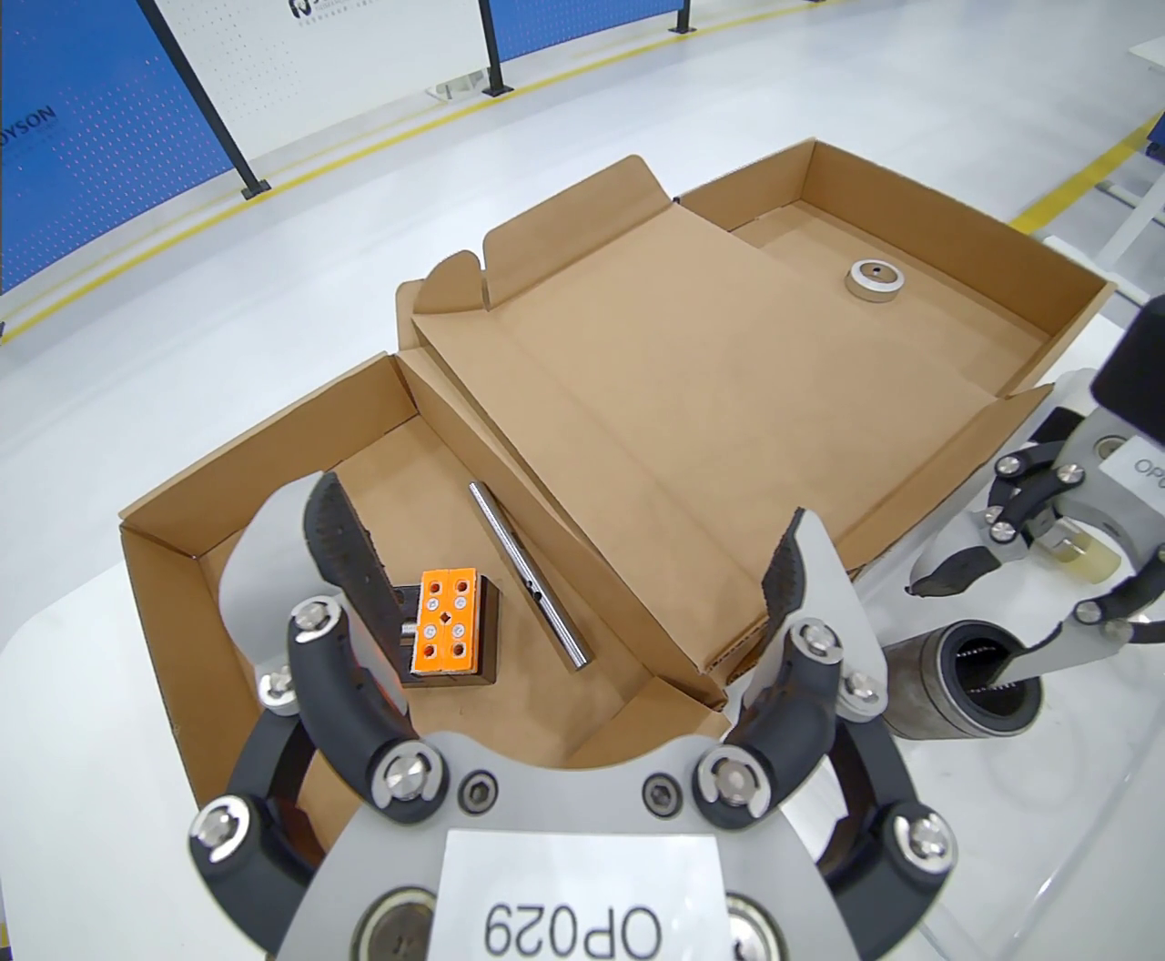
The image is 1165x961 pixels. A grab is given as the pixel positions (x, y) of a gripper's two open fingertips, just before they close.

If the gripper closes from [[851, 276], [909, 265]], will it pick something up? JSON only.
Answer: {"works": false, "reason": "finger_hits_object"}

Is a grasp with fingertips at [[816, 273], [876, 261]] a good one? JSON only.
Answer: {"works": false, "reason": "slips"}

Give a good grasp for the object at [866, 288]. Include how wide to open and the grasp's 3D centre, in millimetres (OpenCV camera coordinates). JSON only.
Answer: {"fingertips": [[836, 272], [908, 298]], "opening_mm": 71, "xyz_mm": [299, -198, 411]}

